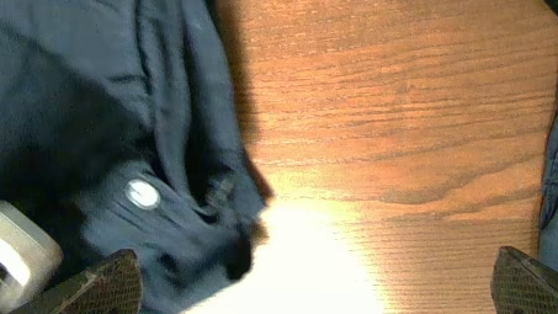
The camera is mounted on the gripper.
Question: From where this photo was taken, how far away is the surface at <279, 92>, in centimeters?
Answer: Roughly 31.5 centimeters.

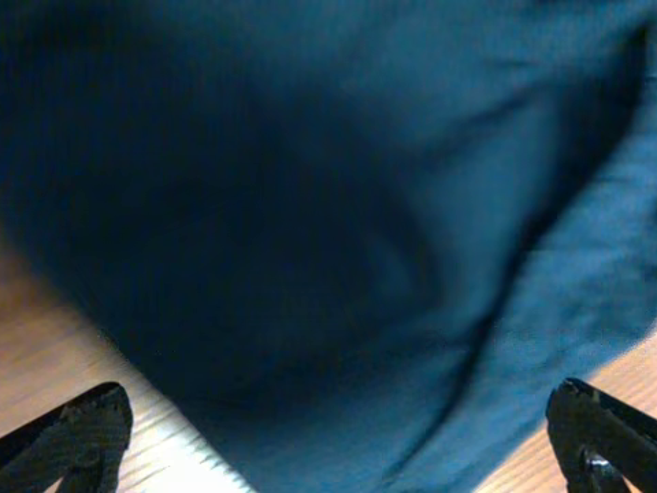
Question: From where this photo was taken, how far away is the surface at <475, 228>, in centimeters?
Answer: Roughly 16.0 centimeters.

